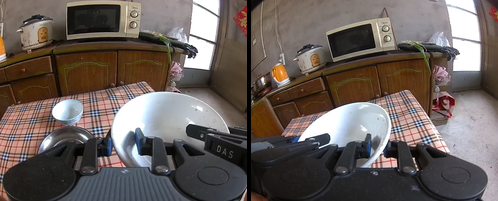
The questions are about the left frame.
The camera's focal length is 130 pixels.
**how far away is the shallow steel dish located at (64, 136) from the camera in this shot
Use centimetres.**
39.9 cm, roughly.

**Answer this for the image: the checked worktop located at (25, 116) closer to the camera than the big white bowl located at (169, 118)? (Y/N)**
N

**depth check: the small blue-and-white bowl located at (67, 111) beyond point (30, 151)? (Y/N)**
Y

